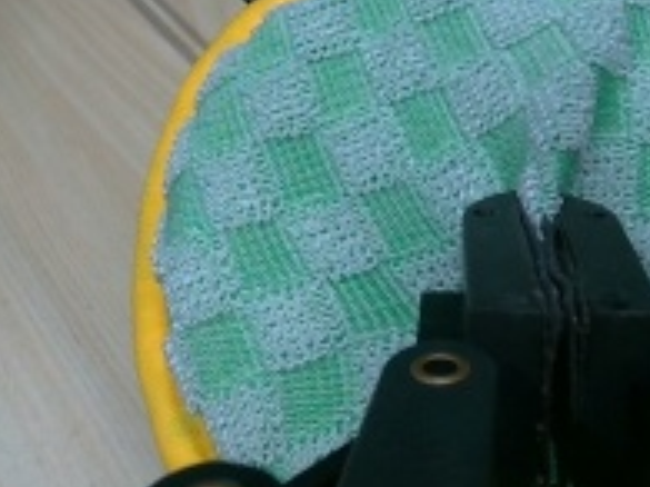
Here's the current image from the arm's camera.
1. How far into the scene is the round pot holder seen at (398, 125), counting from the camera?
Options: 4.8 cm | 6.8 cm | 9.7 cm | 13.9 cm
13.9 cm
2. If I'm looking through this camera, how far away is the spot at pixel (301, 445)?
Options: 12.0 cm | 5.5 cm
12.0 cm
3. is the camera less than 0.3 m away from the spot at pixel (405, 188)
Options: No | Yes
Yes
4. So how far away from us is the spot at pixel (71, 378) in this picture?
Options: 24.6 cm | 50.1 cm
24.6 cm
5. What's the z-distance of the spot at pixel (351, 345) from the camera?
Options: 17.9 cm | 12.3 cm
12.3 cm
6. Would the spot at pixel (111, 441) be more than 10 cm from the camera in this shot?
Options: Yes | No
Yes
